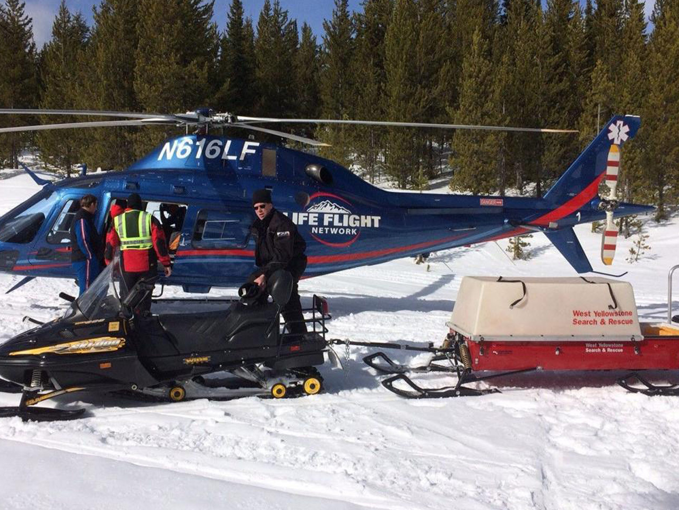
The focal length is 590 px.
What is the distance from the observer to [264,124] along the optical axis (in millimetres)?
29755

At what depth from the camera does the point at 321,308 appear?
5211 millimetres

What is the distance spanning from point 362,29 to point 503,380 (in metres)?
32.1

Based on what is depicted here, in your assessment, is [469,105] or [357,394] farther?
[469,105]

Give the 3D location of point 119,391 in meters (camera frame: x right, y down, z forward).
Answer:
(-1.77, 1.10, 4.74)

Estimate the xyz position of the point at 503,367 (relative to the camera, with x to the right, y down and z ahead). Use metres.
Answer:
(1.42, 0.98, 5.14)

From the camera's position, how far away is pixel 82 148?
26686mm

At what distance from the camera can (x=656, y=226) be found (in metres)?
23.8

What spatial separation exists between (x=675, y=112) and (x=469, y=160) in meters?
8.11

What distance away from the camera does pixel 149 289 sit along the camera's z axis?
15.1 ft

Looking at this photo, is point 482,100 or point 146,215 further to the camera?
point 482,100

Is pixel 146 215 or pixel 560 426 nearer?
pixel 560 426

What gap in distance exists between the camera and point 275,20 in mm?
33770

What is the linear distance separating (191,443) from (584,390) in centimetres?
348

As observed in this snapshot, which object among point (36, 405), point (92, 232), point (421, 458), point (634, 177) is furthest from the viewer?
point (634, 177)

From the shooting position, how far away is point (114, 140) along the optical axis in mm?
25504

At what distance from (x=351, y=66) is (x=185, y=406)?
30.1 meters

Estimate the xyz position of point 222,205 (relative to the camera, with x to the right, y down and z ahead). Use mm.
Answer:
(-1555, -660, 7839)

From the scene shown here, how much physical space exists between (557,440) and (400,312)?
15.6 feet

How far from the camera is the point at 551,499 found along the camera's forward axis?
132 inches

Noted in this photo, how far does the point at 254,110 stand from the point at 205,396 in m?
30.2

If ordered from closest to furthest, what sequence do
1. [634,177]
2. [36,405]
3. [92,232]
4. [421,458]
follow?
[421,458]
[36,405]
[92,232]
[634,177]

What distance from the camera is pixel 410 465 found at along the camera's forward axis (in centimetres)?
372
